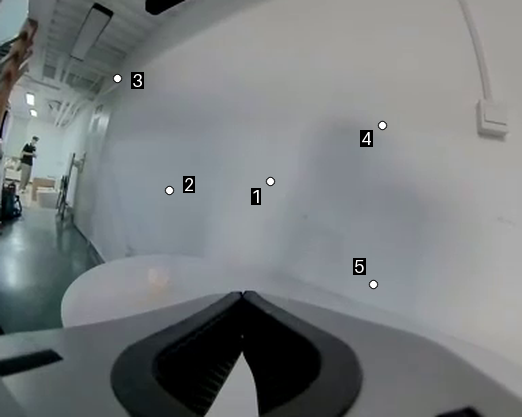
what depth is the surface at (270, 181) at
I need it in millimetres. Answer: 757 mm.
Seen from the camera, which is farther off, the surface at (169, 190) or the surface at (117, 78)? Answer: The surface at (117, 78).
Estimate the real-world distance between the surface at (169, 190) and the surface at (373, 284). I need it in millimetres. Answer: 1053 mm.
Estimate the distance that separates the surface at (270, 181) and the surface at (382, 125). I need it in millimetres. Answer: 422 mm.
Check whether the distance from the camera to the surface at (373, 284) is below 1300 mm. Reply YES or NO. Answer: YES.
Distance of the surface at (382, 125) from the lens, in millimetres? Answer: 557 mm.
